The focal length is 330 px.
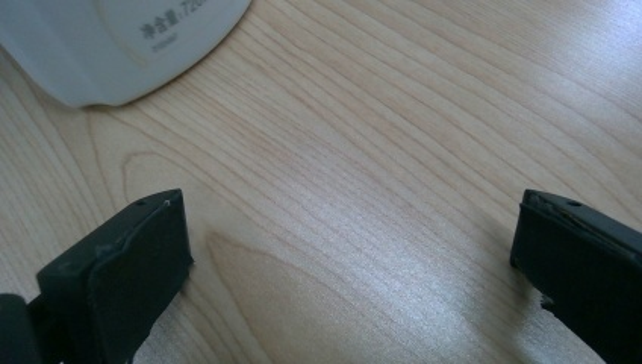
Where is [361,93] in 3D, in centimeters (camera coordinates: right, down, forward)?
(1.5, -3.3, 12.5)

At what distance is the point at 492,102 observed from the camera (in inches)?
4.82

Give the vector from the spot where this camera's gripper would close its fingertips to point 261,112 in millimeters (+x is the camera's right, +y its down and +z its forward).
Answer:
(-31, -32, 8)

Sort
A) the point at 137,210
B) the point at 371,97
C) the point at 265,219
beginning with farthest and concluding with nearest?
1. the point at 371,97
2. the point at 265,219
3. the point at 137,210

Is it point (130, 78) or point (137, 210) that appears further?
point (130, 78)

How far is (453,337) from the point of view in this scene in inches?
3.45

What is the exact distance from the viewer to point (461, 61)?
13.2 centimetres

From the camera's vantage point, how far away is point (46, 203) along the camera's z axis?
0.105 m

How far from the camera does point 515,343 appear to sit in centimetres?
8.7

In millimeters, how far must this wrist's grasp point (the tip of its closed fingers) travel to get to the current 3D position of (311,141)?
24

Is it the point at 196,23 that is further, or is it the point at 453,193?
the point at 196,23

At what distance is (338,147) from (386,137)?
0.058 feet

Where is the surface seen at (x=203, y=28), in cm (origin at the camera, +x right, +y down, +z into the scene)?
(-4.6, -6.1, 12.9)

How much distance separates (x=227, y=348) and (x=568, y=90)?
148 millimetres

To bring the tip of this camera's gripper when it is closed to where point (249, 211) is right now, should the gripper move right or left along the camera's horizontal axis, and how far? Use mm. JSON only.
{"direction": "left", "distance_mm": 31}

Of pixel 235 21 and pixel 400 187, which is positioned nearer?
pixel 400 187

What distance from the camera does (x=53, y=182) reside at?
0.108 meters

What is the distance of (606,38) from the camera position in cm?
13.7

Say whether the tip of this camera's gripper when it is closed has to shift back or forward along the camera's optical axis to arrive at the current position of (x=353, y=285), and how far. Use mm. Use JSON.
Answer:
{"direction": "back", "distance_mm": 19}

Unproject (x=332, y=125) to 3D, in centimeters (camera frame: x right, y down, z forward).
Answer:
(0.4, -2.0, 11.8)

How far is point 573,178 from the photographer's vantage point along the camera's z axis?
10.8cm

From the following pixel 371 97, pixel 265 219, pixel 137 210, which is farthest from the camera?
pixel 371 97

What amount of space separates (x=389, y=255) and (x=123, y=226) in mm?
69

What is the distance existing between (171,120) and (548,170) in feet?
0.435

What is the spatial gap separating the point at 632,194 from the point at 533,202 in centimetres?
6.0

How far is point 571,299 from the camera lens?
0.068m
